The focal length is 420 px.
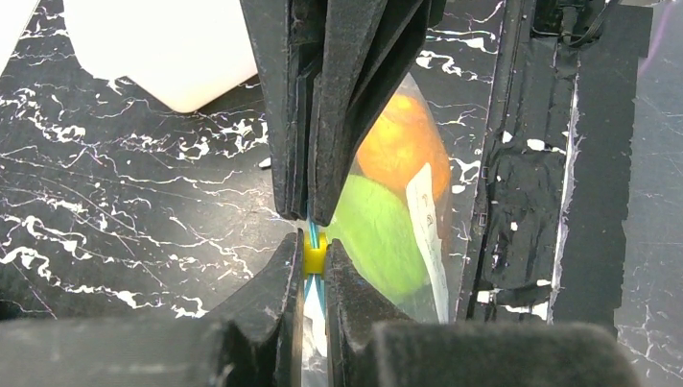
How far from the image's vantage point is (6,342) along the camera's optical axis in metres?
0.032

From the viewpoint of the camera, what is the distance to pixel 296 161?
0.120 meters

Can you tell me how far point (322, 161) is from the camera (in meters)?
0.117

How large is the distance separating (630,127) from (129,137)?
566 mm

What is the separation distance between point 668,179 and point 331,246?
405 millimetres

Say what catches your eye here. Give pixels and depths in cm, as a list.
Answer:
- zipper (315, 258): 13.4 cm

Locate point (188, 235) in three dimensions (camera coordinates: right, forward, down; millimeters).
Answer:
(-173, 459, 48)

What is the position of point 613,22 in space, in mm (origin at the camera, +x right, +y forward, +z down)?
(292, 457, -184)

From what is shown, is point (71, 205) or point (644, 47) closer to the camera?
point (644, 47)

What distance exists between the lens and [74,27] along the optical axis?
1.290 feet

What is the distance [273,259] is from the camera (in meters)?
0.122

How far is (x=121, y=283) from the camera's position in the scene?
453mm

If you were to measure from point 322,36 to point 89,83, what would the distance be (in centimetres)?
57.1

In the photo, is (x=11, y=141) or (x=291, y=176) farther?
(x=11, y=141)

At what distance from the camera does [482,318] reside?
38.6 cm

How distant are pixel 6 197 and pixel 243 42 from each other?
38.6cm

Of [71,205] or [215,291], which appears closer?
[215,291]

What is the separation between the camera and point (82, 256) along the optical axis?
18.63 inches
